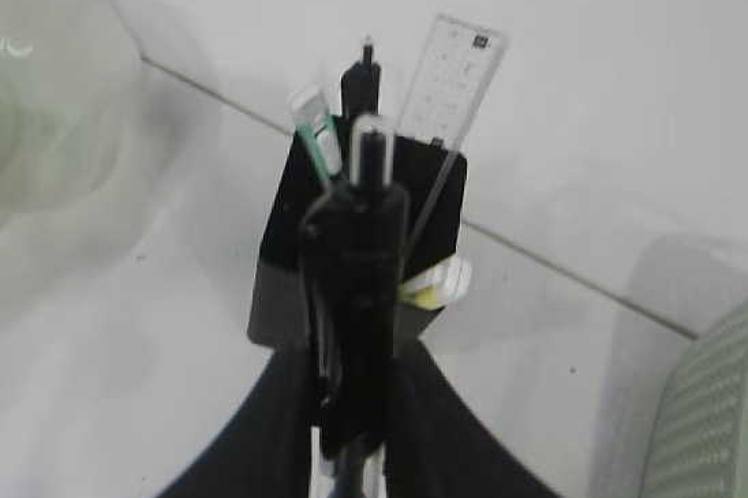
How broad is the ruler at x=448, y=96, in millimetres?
29 mm
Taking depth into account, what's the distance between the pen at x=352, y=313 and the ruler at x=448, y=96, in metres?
0.183 m
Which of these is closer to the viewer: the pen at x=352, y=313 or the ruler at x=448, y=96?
the pen
